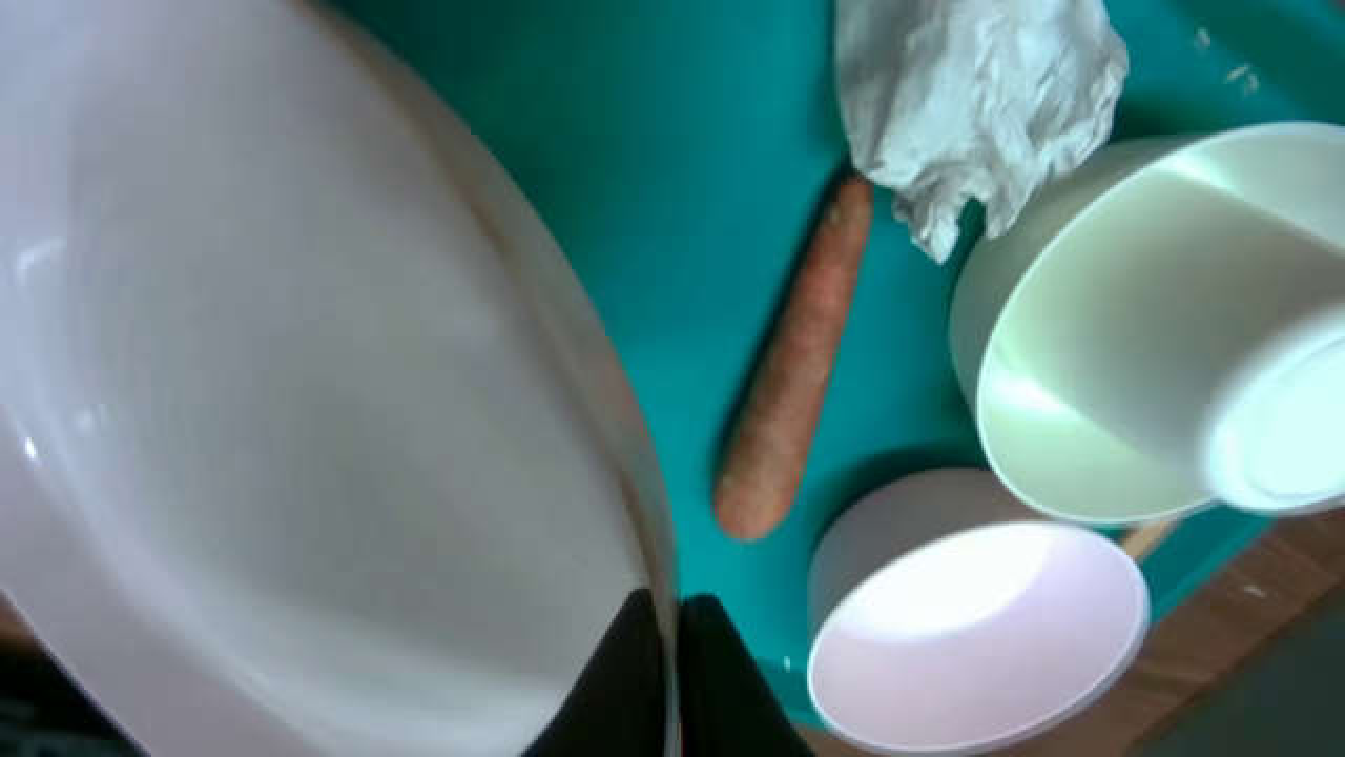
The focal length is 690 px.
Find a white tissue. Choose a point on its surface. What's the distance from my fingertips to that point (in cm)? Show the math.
Where the fingertips would meet: pixel (670, 621), depth: about 9.5 cm
White tissue: pixel (978, 80), depth: about 15.6 cm
Forward = object depth - fingertip depth = 15.6 - 9.5 = 6.1 cm
Right of the fingertips: about 7.0 cm
Down from the fingertips: about -10.3 cm
Total distance = sqrt(forward^2 + right^2 + down^2) = sqrt(6.1^2 + 7.0^2 + (-10.3)^2) = 13.9 cm
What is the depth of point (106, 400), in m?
0.12
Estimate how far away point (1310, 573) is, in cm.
31.3
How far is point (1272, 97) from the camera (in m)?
0.20
